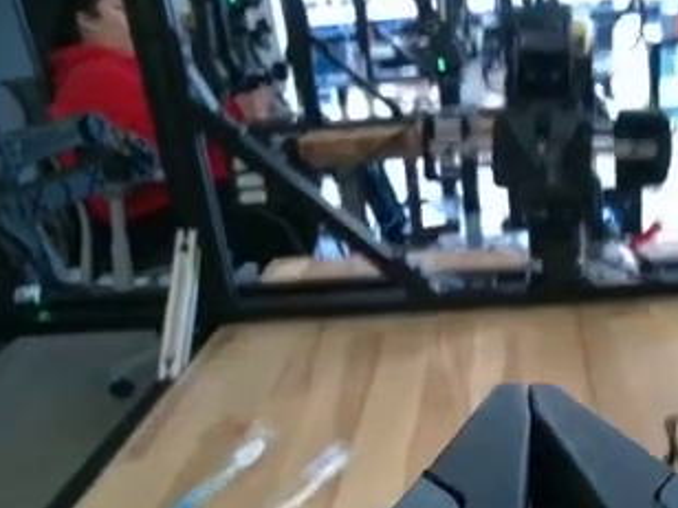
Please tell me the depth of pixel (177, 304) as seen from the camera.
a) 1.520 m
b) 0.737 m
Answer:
b) 0.737 m
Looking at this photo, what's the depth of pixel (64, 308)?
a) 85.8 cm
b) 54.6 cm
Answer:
a) 85.8 cm
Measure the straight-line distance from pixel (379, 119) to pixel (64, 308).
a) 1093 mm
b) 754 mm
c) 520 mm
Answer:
a) 1093 mm
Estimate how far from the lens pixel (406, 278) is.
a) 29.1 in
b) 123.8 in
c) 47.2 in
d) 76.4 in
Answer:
a) 29.1 in
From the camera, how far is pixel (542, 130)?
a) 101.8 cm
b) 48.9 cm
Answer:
b) 48.9 cm
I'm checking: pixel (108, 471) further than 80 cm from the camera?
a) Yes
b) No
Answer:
b) No
